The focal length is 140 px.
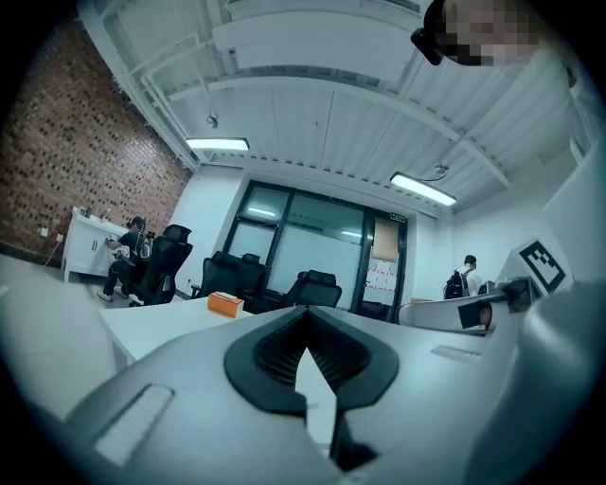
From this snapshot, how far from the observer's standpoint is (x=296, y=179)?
8.253 ft

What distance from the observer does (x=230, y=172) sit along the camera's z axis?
8.299ft

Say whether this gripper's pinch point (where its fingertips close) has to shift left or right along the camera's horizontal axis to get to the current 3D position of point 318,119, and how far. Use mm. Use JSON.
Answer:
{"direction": "right", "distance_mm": 170}

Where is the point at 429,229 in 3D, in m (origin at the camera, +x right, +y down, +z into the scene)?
(2.532, -0.161, 2.345)

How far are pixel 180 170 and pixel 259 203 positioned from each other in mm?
1840

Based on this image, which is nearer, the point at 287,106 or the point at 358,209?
the point at 287,106

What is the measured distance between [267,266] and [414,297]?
2648 mm

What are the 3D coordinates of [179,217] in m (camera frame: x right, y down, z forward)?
(-2.479, -0.400, 2.261)

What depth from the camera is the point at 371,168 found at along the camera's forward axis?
82.08 inches

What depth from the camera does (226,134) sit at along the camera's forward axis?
76.93 inches

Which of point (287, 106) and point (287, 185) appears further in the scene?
point (287, 185)

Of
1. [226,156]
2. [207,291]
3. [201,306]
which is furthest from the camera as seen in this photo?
[226,156]

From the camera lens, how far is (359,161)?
2039 millimetres

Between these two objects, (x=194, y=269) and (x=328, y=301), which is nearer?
(x=328, y=301)

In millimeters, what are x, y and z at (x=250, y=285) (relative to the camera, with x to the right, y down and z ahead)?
(-844, 747, 2065)

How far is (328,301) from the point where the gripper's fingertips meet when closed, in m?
1.536

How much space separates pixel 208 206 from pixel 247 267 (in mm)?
1368

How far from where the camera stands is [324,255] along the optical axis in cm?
253.9

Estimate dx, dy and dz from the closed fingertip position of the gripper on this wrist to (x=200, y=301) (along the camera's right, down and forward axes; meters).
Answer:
(-0.537, 0.272, 0.478)

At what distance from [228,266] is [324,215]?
1.900 m

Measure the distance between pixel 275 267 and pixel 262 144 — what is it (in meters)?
2.162

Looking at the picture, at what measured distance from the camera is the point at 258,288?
2.270 metres

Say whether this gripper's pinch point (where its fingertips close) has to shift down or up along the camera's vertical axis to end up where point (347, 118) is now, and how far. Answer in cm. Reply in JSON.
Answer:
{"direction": "up", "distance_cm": 152.5}

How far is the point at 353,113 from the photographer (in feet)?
4.317

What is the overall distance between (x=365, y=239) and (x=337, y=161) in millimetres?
1508

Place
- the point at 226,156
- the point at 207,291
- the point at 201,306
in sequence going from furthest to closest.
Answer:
1. the point at 226,156
2. the point at 207,291
3. the point at 201,306

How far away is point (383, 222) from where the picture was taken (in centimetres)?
270.5
